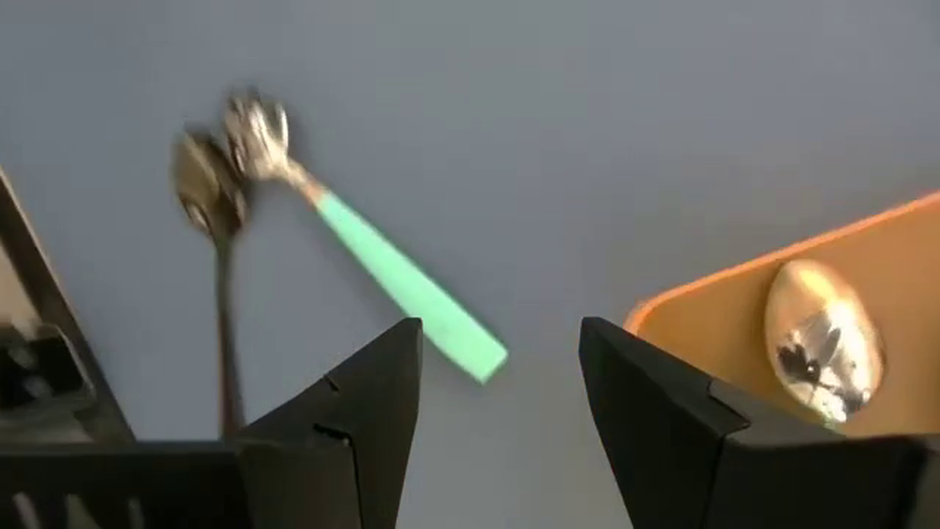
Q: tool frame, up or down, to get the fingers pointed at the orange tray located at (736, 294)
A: Move down.
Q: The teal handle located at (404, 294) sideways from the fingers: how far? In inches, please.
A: It's 1.6 in left.
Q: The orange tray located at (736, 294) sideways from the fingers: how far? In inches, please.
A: It's 3.9 in right.
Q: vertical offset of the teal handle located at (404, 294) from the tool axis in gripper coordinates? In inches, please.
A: You'd move 1.3 in down.
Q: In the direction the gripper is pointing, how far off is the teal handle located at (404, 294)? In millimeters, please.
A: The teal handle located at (404, 294): 104 mm.
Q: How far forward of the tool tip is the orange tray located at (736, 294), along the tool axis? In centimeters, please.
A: Around 8.3 cm forward.
